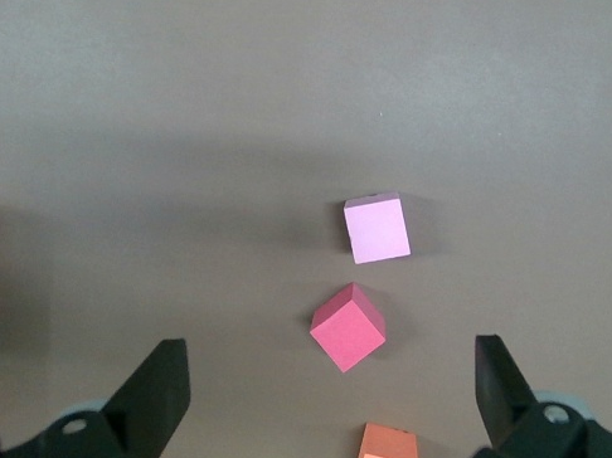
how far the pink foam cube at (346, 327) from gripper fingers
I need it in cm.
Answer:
37.1
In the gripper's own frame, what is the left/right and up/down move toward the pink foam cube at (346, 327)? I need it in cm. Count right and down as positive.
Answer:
[-0.6, 15.3]
